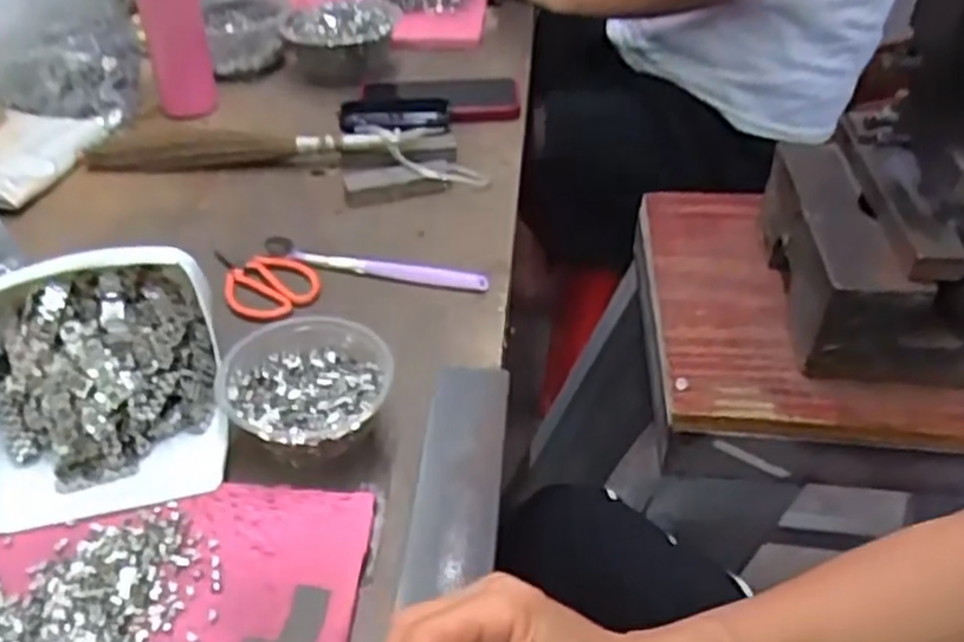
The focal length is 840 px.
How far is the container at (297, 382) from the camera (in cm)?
51.6
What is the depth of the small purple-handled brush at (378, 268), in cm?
65.4
